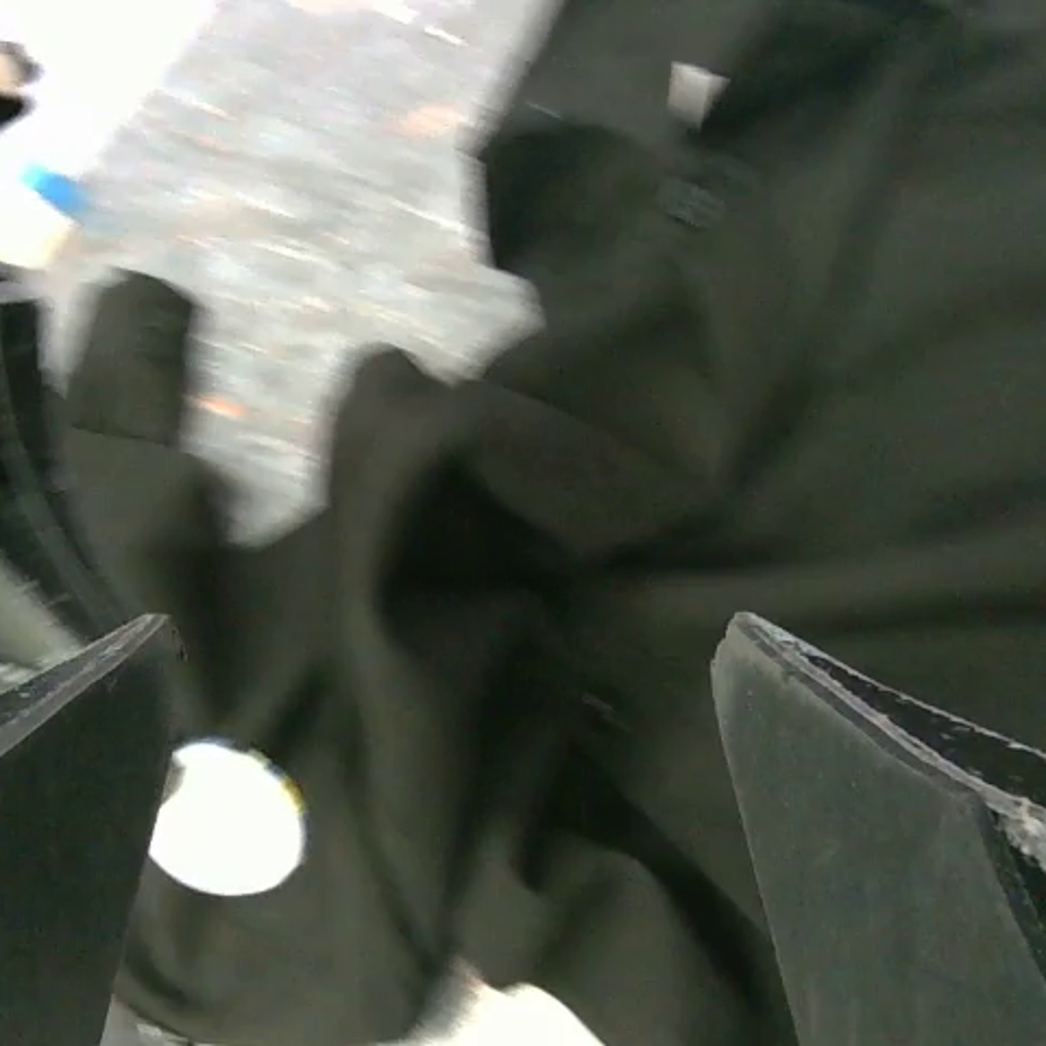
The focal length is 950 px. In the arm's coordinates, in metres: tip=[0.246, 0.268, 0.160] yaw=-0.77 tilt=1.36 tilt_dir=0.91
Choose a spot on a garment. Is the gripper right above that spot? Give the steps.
Garment: pixel (938, 397)
Where the gripper would land: (684, 775)
Offset right in the picture: about 0.083 m
Offset up in the picture: about 0.091 m
Picture right, in the arm's axes = (cos(yaw), sin(yaw)) = (cos(-0.77), sin(-0.77)) = (0.718, -0.696)
Picture up, in the arm's axes = (-sin(yaw), cos(yaw)) = (0.696, 0.718)
Move = offset right * picture right + offset up * picture up = 0.083 * (0.718, -0.696) + 0.091 * (0.696, 0.718) = (0.123, 0.008) m
New position = tip + move = (0.246, 0.268) + (0.123, 0.008) = (0.369, 0.276) m
Length of the move = sqrt(0.123^2 + 0.008^2) = 0.123 m
Lined up (within 0.02 m)? 0.123 >= 0.02, so no
